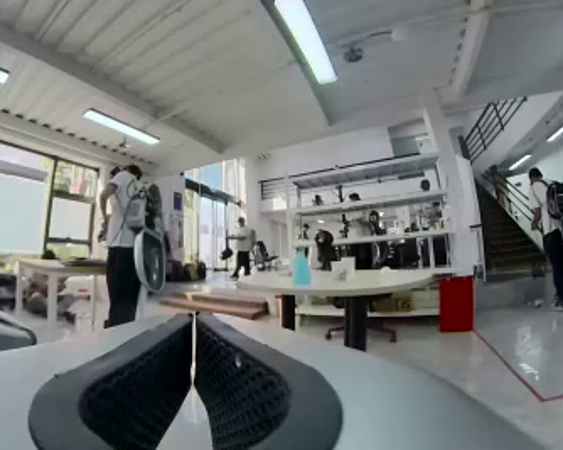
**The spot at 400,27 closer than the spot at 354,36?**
yes

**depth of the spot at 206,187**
5.6 m

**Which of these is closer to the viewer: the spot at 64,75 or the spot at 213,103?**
the spot at 64,75

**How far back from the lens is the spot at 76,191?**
3.6 m

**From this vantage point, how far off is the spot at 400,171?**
3.4 m

